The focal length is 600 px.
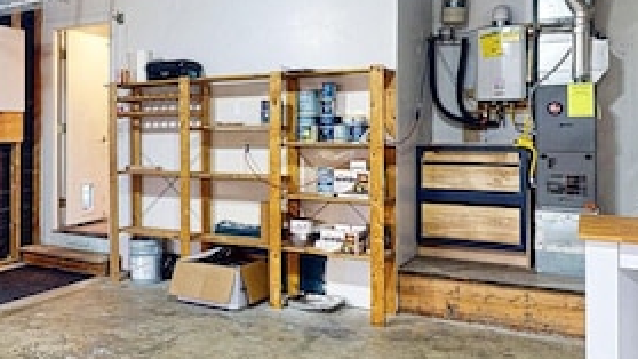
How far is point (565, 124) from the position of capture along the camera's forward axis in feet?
15.9

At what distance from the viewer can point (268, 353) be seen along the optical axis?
385cm

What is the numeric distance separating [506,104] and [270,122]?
2027 mm

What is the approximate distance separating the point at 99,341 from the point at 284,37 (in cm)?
280

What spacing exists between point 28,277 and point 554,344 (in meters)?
4.18

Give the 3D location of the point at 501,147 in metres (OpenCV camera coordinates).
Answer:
(1.30, -0.27, 5.02)

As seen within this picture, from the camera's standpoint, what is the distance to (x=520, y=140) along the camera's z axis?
510 centimetres

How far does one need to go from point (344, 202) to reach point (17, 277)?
3.08 meters

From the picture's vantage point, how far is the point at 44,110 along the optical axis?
589cm

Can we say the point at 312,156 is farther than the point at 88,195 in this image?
No

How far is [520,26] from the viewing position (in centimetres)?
504

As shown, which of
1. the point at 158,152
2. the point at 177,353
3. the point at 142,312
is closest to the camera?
the point at 177,353

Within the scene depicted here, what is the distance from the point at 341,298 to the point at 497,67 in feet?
7.17

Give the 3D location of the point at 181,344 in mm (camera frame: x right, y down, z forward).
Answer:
(-906, 1055, 3882)

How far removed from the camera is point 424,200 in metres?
5.31

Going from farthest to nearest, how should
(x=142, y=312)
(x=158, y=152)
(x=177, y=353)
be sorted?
1. (x=158, y=152)
2. (x=142, y=312)
3. (x=177, y=353)

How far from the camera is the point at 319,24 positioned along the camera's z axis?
4.93 metres

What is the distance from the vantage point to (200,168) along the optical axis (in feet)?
17.2

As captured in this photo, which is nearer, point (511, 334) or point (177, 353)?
point (177, 353)

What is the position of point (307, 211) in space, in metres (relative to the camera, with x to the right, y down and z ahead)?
(-0.14, 0.25, 5.10)

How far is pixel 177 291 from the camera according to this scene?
15.6ft

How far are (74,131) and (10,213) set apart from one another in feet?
3.60
